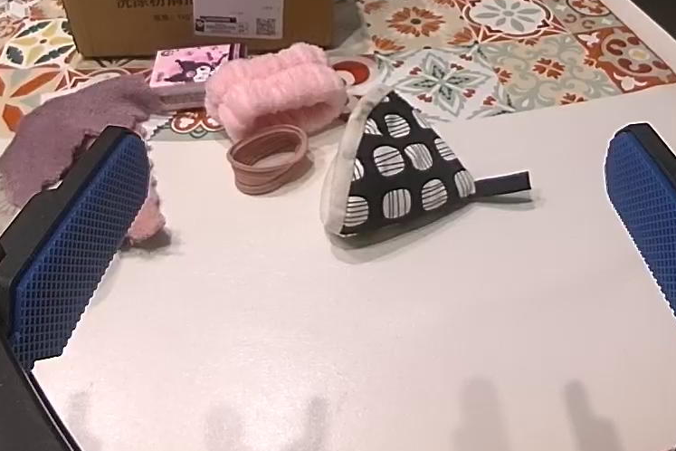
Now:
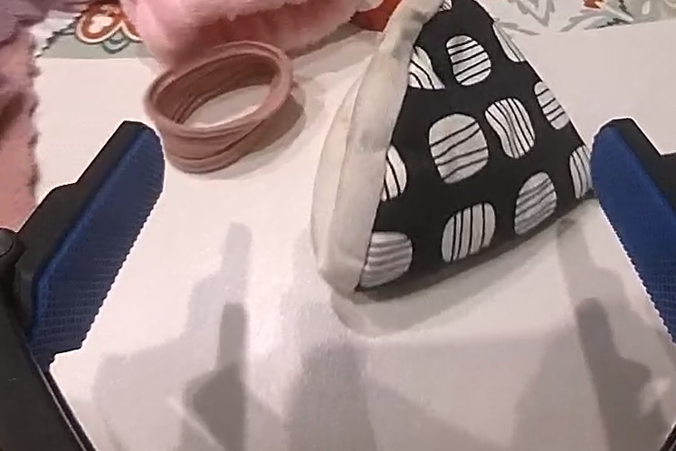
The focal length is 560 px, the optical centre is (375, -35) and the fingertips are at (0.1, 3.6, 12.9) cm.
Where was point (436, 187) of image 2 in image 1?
[378, 177]
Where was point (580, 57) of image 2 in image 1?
[475, 132]
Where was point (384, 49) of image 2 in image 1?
[351, 118]
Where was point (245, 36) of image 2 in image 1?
[280, 122]
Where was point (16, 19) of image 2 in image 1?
[133, 118]
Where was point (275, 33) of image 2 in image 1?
[296, 121]
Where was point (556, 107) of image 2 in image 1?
[447, 150]
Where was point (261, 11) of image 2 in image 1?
[289, 109]
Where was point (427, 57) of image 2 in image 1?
[374, 122]
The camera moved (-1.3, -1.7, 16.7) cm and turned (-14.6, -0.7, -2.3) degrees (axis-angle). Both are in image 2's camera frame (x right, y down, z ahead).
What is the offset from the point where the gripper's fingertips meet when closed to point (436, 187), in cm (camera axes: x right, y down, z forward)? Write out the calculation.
In image 1: (378, 177)
Lens distortion: significant, but it mostly cancels in the depth
Without the rotation = (378, 177) rotated by (14.6, 0.7, 2.3) degrees = (379, 25)
Shift in y = 25 - 187 = -162 px
Pixels from centre = 25 - (-35) = 60 px
Depth = (focal length × move down - pixels from centre × move ahead) / shift = (560 × (-1.7) - 60 × 16.7) / (-162) = (-952 - 1002) / (-162) = -1954 / (-162) = 12.1 cm
Right of the camera ≈ 1.4 cm
Down from the camera ≈ 5.1 cm
Offset = (right, down, depth) - fingertips = (1.4, 5.1, 12.1) - (0.1, 3.6, 12.9) = (1.3, 1.5, -0.8) cm
Between the fingers? maybe
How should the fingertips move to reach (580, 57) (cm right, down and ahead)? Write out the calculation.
In image 1: (475, 132)
Lens distortion: small
Without the rotation = (475, 132) rotated by (14.6, 0.7, 2.3) degrees = (474, -11)
Shift in x = 474 - 580 = -106 px
Pixels from centre = 474 - 375 = 99 px
Depth = (focal length × move right - pixels from centre × move ahead) / shift = (560 × (-1.3) - 99 × 16.7) / (-106) = (-728 - 1653.3) / (-106) = -2381.3 / (-106) = 22.5 cm
Right of the camera ≈ 8.7 cm
Down from the camera ≈ 3.9 cm
Offset = (right, down, depth) - fingertips = (8.7, 3.9, 22.5) - (0.1, 3.6, 12.9) = (8.6, 0.3, 9.6) cm
Between the fingers? no
